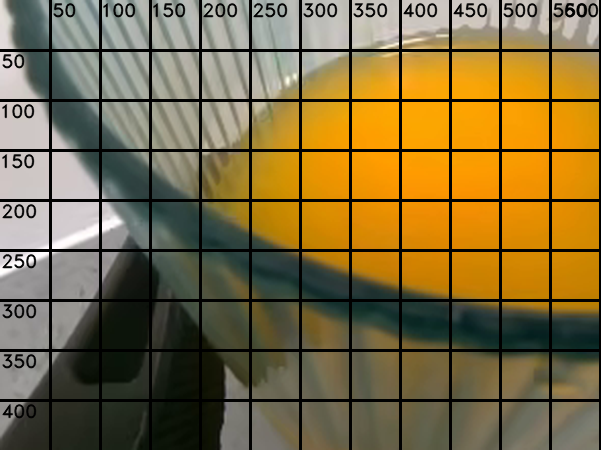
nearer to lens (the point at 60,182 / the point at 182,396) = point at 182,396
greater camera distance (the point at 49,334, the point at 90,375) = point at 49,334
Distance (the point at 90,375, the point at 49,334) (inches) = 10.1
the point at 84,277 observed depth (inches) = 13.2
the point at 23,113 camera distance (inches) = 11.7
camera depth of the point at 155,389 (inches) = 3.0
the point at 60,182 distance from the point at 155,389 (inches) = 10.7
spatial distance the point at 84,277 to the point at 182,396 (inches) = 10.5
